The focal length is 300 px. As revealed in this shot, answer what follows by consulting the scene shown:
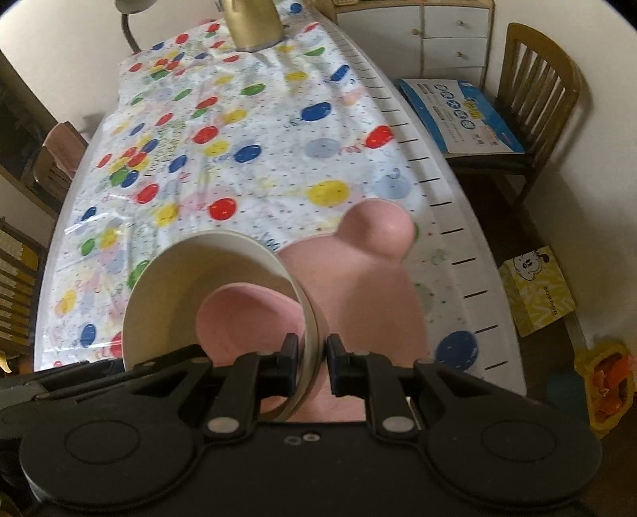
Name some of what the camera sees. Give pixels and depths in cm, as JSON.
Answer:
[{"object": "yellow box", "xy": [537, 290], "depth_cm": 82.6}, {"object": "blue box", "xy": [458, 115], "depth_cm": 76.3}, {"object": "pink plate", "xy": [358, 302], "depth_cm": 26.2}, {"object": "pink bowl", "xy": [247, 318], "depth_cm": 17.0}]

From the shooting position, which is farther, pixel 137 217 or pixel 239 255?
pixel 137 217

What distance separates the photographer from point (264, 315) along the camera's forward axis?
0.17 m

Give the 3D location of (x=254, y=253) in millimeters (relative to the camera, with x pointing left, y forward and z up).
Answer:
(30, 152, 9)

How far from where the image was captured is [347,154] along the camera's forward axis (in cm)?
38.3

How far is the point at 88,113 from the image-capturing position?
37.26 inches

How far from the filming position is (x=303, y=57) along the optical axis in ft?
1.75

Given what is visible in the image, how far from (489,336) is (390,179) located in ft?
0.71

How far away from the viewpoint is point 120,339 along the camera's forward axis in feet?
1.11

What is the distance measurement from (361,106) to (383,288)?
316 millimetres

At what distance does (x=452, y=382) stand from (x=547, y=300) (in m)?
1.07

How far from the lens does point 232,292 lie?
6.49 inches

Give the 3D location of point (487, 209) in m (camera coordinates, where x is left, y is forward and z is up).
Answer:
(-0.736, 1.078, 0.257)

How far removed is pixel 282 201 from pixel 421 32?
88.3cm

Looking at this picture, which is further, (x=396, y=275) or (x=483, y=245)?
(x=483, y=245)

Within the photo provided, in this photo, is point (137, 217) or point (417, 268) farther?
point (137, 217)

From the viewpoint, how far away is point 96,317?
366 millimetres

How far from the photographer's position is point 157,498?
3.3cm
